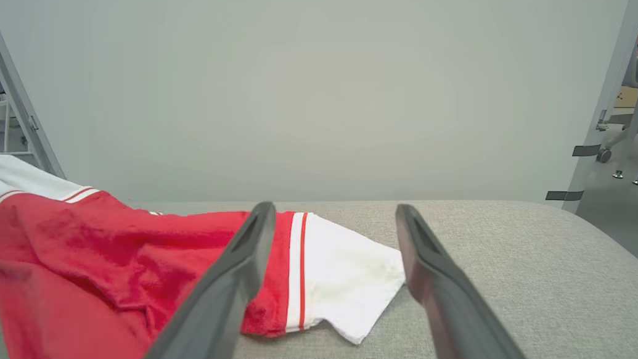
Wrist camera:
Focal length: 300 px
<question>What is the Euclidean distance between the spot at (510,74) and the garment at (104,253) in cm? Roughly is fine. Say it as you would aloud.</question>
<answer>fifty-nine centimetres</answer>
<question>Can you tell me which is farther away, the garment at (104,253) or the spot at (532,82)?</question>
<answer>the spot at (532,82)</answer>
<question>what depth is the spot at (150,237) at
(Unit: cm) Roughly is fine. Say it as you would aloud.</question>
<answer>twenty-six centimetres</answer>
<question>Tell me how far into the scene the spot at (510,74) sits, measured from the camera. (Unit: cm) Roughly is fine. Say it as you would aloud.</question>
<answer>forty-eight centimetres</answer>
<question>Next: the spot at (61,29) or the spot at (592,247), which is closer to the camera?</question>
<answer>the spot at (592,247)</answer>
